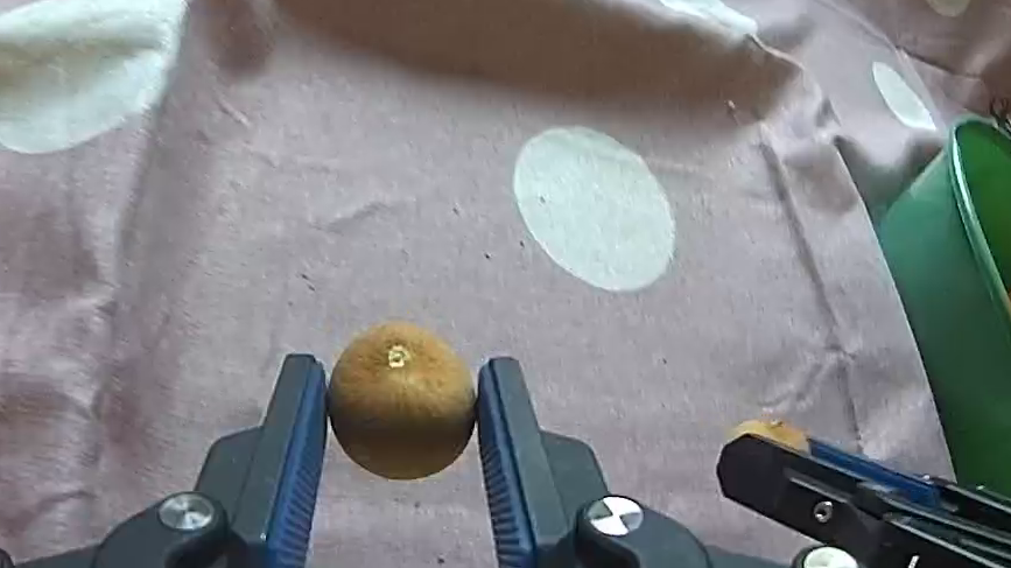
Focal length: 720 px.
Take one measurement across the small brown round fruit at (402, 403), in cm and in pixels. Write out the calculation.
Physical size ≈ 2.7 cm
Edge pixels: (402, 322), (402, 481)
Size in the image = 481 − 322 = 159 px
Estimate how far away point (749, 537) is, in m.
0.19
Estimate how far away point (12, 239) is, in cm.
15.1
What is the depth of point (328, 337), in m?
0.19
